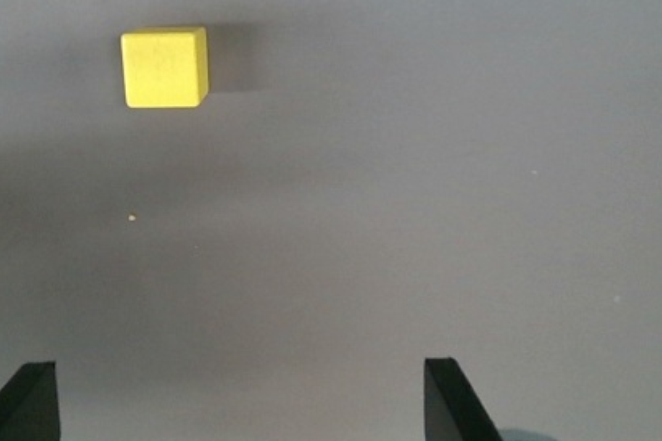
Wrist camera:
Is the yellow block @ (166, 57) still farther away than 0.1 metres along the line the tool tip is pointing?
Yes.
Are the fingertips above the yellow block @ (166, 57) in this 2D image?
No.
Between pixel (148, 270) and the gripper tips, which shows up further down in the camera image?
In the camera image, the gripper tips appear further down.
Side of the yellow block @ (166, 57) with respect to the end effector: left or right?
Hmm, left.
